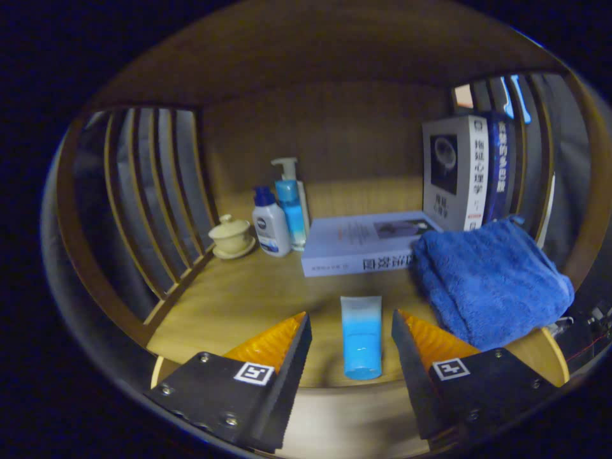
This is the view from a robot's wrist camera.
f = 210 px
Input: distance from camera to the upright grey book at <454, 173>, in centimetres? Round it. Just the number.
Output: 25
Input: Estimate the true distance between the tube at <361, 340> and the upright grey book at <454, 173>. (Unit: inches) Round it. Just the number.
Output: 12
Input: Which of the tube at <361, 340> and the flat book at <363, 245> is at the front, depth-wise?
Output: tube
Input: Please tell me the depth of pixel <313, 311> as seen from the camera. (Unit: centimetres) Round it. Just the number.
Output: 25
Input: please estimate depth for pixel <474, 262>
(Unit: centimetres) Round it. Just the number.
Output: 18
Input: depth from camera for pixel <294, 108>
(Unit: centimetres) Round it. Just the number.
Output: 35
